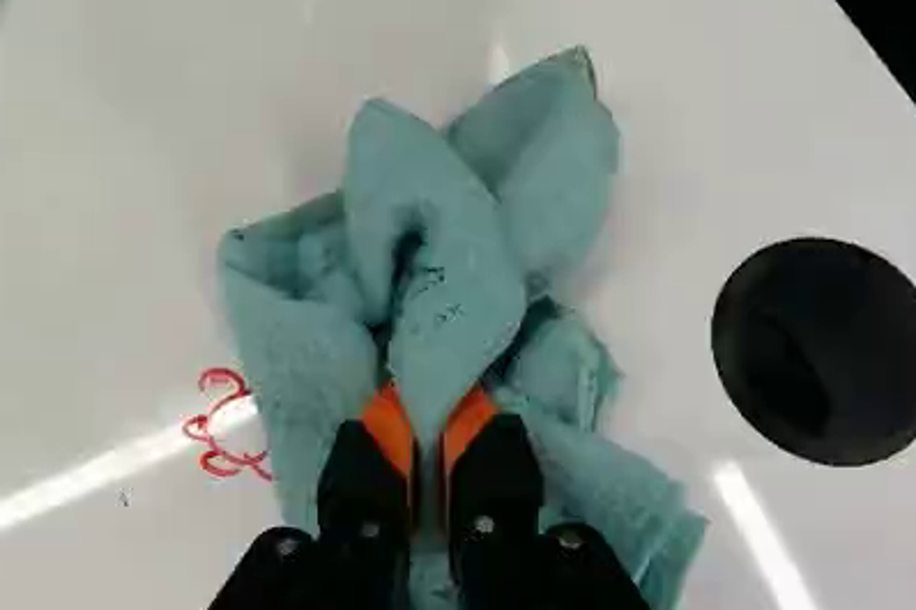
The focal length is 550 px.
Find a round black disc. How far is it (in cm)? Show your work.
Location: (825, 351)
Edges: (741, 264), (915, 438)
Apparent size = √((915 − 741)² + (438 − 264)²) = 246 px
Real size ≈ 9.1 cm
Depth = focal length × real size ÷ apparent size = 550 × 9.1 ÷ 246 = 20.3 cm
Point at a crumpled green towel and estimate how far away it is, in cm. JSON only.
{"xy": [307, 341], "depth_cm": 18.3}
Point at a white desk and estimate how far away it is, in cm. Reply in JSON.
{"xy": [90, 288], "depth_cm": 23.2}
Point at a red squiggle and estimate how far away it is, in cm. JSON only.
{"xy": [229, 461], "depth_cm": 21.5}
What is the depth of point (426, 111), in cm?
24.4
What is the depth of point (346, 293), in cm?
19.4
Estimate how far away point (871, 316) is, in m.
0.217
